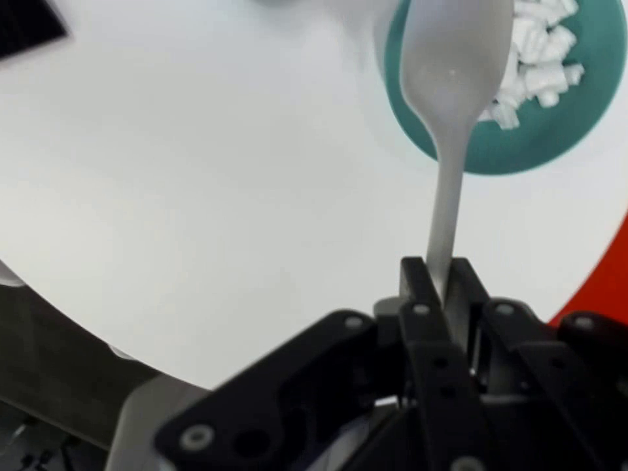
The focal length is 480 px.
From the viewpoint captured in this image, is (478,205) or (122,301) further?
(122,301)

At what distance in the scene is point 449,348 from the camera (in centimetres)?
10.1

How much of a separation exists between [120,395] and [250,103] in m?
2.480

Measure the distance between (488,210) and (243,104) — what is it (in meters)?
0.282

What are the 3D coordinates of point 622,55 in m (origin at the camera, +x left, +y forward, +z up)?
(-0.220, 0.330, 0.129)

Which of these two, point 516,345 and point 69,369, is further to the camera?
point 69,369

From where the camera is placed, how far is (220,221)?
617 mm

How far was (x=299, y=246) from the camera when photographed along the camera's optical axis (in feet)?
1.961

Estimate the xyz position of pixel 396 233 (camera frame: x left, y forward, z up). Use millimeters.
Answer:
(-94, 543, 3)

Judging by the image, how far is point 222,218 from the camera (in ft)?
2.010

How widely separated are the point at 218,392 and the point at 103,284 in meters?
0.731

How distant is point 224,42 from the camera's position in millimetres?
487

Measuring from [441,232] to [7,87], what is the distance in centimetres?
63.8

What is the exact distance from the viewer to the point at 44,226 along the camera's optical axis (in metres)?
0.733

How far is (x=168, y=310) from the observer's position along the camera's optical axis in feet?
2.441

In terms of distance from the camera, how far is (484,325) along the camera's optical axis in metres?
0.123

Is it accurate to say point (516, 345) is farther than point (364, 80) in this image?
No
